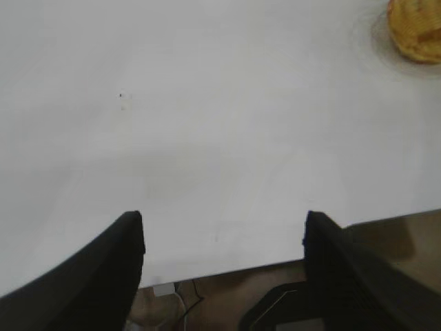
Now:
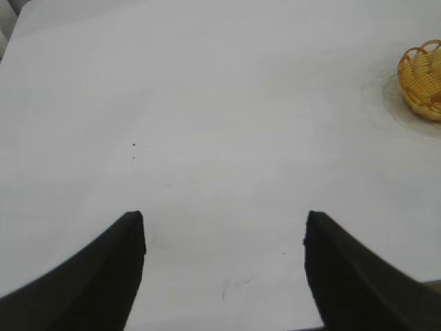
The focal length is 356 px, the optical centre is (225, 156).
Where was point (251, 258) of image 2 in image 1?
[240, 204]
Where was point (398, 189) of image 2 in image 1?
[379, 134]
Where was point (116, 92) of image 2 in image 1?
[96, 37]
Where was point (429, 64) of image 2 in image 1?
[419, 1]
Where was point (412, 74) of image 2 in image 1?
[401, 13]
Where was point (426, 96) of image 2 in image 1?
[413, 36]
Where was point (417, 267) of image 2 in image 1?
[391, 206]
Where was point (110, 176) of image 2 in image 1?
[100, 130]
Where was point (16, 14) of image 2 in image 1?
out of view
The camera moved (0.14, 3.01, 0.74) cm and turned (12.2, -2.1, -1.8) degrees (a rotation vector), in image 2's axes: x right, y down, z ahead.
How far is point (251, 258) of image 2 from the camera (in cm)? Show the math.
Match in image 1: (240, 204)
Lens distortion: small
Corrected for the turn = (240, 204) rotated by (-12.2, 2.1, 1.8) degrees = (251, 286)
Disparity in y = 286 - 258 = 28 px
Pixels from centre = 286 - 156 = 130 px
Depth = (focal length × move down - pixels from centre × move ahead) / disparity = (356 × 3.01 - 130 × 0.74) / 28 = (1071.56 - 96.2) / 28 = 975.36 / 28 = 34.8 cm
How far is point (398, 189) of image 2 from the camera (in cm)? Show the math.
Match in image 1: (379, 134)
Lens distortion: small
Corrected for the turn = (379, 134) rotated by (-12.2, 2.1, 1.8) degrees = (396, 216)
Disparity in y = 216 - 189 = 27 px
Pixels from centre = 216 - 156 = 60 px
Depth = (focal length × move down - pixels from centre × move ahead) / disparity = (356 × 3.01 - 60 × 0.74) / 27 = (1071.56 - 44.4) / 27 = 1027.16 / 27 = 38.0 cm
